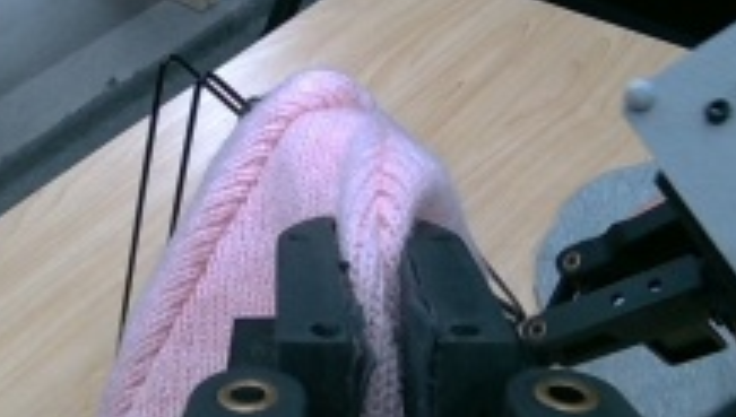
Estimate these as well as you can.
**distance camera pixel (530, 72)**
Roughly 61.0 centimeters.

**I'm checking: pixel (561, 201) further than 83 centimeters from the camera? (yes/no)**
no

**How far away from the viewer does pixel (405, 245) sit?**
Looks like 9.9 centimeters.

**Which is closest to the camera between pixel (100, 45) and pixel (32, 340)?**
Pixel (32, 340), I think.

